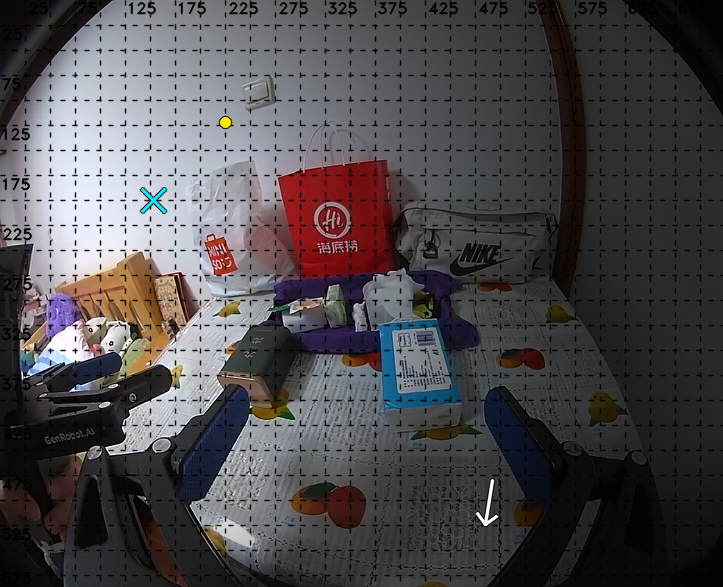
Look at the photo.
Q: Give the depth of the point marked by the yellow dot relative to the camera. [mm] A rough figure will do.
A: about 587 mm
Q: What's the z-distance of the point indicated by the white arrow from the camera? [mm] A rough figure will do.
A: about 203 mm
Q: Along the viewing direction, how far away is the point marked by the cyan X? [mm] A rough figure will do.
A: about 728 mm
